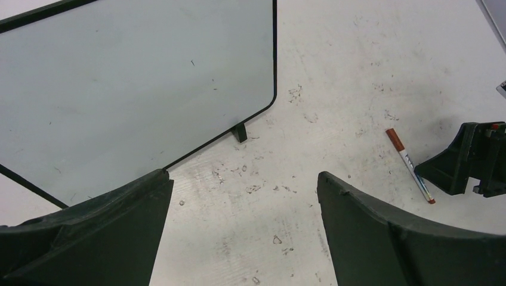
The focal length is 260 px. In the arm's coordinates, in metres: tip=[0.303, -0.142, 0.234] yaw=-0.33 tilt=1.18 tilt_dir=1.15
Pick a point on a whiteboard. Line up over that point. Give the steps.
Whiteboard: pixel (136, 75)
Spot straight below the gripper: (213, 201)
Error right in the picture ≈ -0.086 m
Error up in the picture ≈ 0.100 m
Picture right, in the arm's axes = (cos(yaw), sin(yaw)) = (cos(-0.33), sin(-0.33)) = (0.946, -0.324)
Picture up, in the arm's axes = (-sin(yaw), cos(yaw)) = (0.324, 0.946)
Move = error right × picture right + error up × picture up = -0.086 × (0.946, -0.324) + 0.100 × (0.324, 0.946) = (-0.049, 0.122) m
New position = tip + move = (0.303, -0.142) + (-0.049, 0.122) = (0.254, -0.020) m
Distance to move = √((-0.049)² + 0.122²) = 0.131 m
Lined up before moving (within 0.02 m)? 0.131 ≥ 0.02, so no
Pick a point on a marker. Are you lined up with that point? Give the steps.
Marker: pixel (391, 132)
Spot straight below the gripper: (213, 201)
Error right in the picture ≈ 0.295 m
Error up in the picture ≈ 0.122 m
Picture right, in the arm's axes = (cos(yaw), sin(yaw)) = (cos(-0.33), sin(-0.33)) = (0.946, -0.324)
Picture up, in the arm's axes = (-sin(yaw), cos(yaw)) = (0.324, 0.946)
Move = error right × picture right + error up × picture up = 0.295 × (0.946, -0.324) + 0.122 × (0.324, 0.946) = (0.319, 0.020) m
New position = tip + move = (0.303, -0.142) + (0.319, 0.020) = (0.622, -0.122) m
Distance to move = √(0.319² + 0.020²) = 0.320 m
Lined up (within 0.02 m)? 0.320 ≥ 0.02, so no
